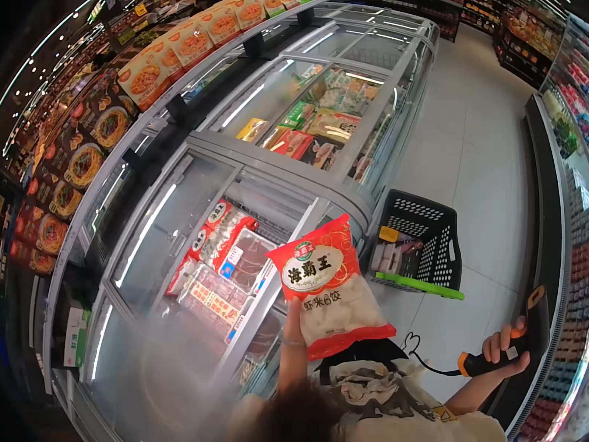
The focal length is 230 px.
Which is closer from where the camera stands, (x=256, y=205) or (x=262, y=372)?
(x=262, y=372)

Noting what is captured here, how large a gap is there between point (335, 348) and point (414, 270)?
3.533 ft

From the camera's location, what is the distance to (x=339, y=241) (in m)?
0.362

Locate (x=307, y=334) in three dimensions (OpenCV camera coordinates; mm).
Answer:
(20, 200, 365)

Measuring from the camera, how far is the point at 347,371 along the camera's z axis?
42.9cm

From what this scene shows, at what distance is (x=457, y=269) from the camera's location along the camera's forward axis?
729 millimetres

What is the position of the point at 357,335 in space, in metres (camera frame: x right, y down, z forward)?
(0.098, 0.186, 0.323)

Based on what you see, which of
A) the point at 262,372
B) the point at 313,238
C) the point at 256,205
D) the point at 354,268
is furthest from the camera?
the point at 256,205

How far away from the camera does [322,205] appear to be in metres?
0.654

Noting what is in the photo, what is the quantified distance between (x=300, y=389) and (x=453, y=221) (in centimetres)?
104.0

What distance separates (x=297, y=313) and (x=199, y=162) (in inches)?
31.50

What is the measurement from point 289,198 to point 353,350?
23.55 inches

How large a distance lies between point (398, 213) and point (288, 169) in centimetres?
75.4

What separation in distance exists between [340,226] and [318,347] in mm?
220

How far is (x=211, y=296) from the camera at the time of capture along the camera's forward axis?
2.913 ft

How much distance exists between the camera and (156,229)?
2.763ft

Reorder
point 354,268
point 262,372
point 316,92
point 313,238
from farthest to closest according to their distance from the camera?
point 316,92 > point 262,372 > point 313,238 > point 354,268

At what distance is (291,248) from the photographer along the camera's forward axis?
0.399 m

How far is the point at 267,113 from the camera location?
3.891ft

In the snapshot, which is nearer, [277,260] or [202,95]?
[277,260]

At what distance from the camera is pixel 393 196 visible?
1.038 m

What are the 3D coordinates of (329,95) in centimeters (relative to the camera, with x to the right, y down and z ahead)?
(18.2, -71.4, 113.3)
